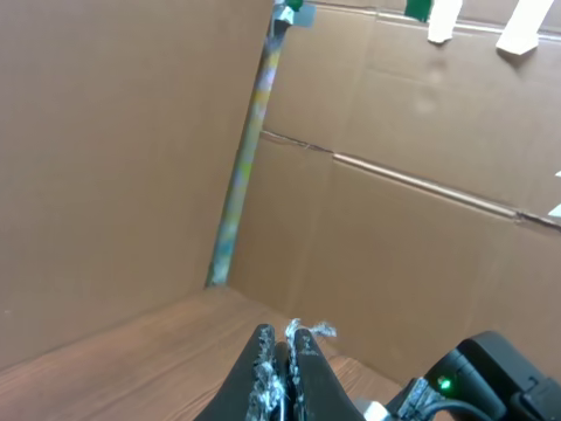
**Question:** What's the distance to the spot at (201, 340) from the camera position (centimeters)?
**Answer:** 81.8 centimeters

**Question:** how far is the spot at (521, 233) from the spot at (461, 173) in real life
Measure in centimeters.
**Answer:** 15.3 centimeters

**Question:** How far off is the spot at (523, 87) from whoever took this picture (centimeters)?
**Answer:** 65.9 centimeters

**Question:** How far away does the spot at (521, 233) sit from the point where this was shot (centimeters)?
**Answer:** 68.3 centimeters

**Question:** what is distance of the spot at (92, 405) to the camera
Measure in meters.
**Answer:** 0.603 meters

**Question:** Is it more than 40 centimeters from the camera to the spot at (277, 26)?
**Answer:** Yes

